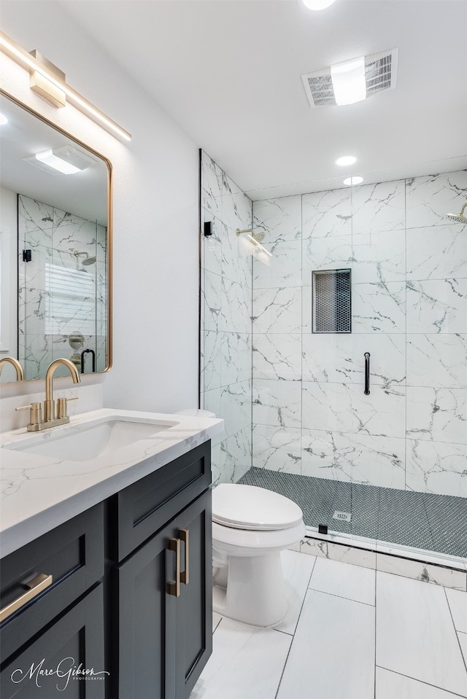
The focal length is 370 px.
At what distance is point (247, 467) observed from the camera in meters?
2.72

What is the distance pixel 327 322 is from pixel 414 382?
0.69 meters

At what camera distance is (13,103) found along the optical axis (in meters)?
1.13

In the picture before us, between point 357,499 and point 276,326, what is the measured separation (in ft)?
4.21

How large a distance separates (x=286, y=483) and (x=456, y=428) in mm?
1177

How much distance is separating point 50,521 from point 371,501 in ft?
7.55

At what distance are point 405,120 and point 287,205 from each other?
930 mm

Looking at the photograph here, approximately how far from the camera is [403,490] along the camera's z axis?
248 cm

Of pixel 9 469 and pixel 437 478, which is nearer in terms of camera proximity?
pixel 9 469

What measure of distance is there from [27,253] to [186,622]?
1225 mm

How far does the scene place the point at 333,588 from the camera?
1.83 meters

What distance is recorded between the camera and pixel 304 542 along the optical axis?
7.09 feet

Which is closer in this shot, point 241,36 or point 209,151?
point 241,36

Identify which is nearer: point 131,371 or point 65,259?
point 65,259

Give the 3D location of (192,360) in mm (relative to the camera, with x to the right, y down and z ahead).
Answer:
(-245, 65, 2227)

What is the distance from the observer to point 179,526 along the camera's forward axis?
40.7 inches

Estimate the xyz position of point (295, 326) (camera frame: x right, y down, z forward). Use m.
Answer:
(0.44, -0.17, 2.65)

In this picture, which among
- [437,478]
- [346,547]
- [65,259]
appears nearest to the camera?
[65,259]

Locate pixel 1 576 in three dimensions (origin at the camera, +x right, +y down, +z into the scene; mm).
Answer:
(-337, 330, 544)

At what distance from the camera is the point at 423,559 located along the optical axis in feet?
6.29

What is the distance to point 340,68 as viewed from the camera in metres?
1.61

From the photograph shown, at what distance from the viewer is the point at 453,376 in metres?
2.46

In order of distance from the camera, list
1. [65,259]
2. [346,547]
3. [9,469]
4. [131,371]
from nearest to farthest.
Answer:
[9,469] < [65,259] < [131,371] < [346,547]
